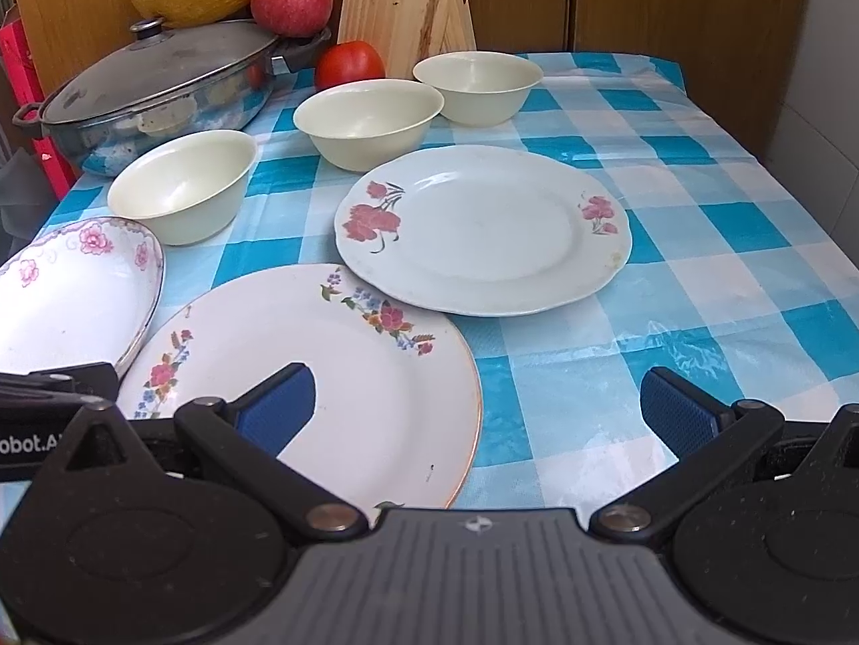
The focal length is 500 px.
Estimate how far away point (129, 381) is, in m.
0.195
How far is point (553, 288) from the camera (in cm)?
25.6
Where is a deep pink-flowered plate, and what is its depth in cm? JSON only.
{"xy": [53, 305], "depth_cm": 24.1}
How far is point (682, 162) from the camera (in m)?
0.393
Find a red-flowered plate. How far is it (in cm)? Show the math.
Location: (487, 225)
Edge pixels: (334, 231), (632, 231)
Apparent size = 632 − 334 = 298 px
Physical size ≈ 17.6 cm
Distance = focal length × physical size / apparent size = 500 × 17.6 / 298 = 29.5 cm
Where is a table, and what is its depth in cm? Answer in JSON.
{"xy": [808, 258], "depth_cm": 29.7}
